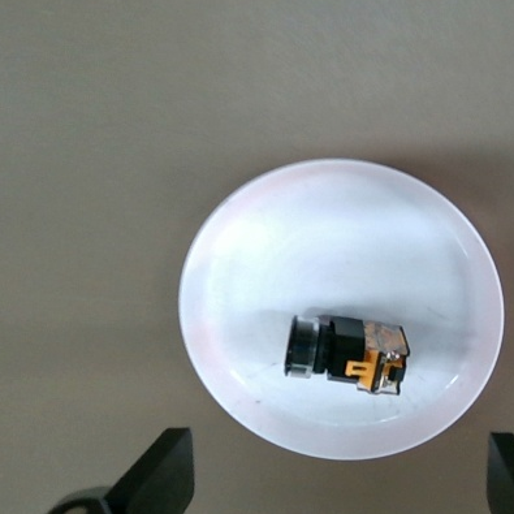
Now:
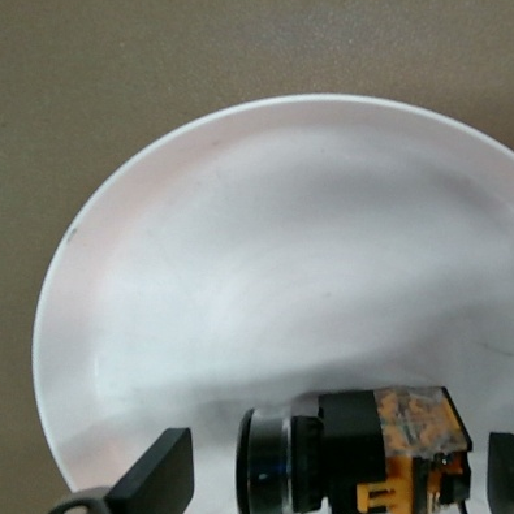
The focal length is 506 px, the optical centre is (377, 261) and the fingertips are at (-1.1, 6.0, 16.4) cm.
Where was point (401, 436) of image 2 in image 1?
[374, 342]
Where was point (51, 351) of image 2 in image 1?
[192, 265]
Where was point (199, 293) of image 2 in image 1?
[278, 247]
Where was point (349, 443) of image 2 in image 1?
[347, 339]
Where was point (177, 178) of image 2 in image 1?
[284, 185]
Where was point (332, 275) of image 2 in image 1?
[353, 252]
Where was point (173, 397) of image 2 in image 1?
[247, 303]
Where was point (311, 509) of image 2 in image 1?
[320, 371]
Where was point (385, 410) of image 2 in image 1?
[368, 330]
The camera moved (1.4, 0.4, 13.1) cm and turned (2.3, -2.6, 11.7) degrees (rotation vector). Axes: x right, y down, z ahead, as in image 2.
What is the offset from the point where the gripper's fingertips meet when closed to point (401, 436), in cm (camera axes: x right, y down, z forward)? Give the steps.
Same point in image 1: (374, 342)
Lens distortion: small
With the camera's turn undone = (374, 342) rotated by (-2.3, 2.6, -11.7) degrees = (416, 360)
Parallax in y = 360 − 436 = -76 px
Pixels from centre = 360 − 261 = 99 px
Depth = (focal length × move down − pixels from centre × move ahead) ÷ parallax = (506 × 0.4 − 99 × 13.1) ÷ (-76) = (202.4 − 1296.9) ÷ (-76) = -1094.5 ÷ (-76) = 14.4 cm
Right of the camera = (x − centre x) × depth ÷ focal length = (401 − 377) × 14.4 ÷ 506 = 0.7 cm
Down from the camera = (y − centre y) × depth ÷ focal length = (436 − 261) × 14.4 ÷ 506 = 5.0 cm
From the fingertips = (right, down, depth) − fingertips = (0.7, 5.0, 14.4) − (-1.1, 6.0, 16.4) = (1.8, -1.0, -2.0) cm
Would the fingertips close on that exact spot? maybe
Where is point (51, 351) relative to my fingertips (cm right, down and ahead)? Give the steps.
Same point in image 1: (192, 265)
Lens distortion: small
With the camera's turn undone = (192, 265) rotated by (-2.3, 2.6, -11.7) degrees = (224, 320)
Parallax in x = 224 − 51 = 173 px
Pixels from centre = 224 − 377 = -153 px
Depth = (focal length × move right − pixels from centre × move ahead) ÷ parallax = (506 × 1.4 − (-153) × 13.1) ÷ 173 = (708.4 − (-2004.3)) ÷ 173 = 2712.7 ÷ 173 = 15.7 cm
Right of the camera ≈ -10.3 cm
Down from the camera ≈ 2.9 cm
From the fingertips = (right, down, depth) − fingertips = (-10.3, 2.9, 15.7) − (-1.1, 6.0, 16.4) = (-9.2, -3.1, -0.7) cm
Would the fingertips close on that exact spot? no
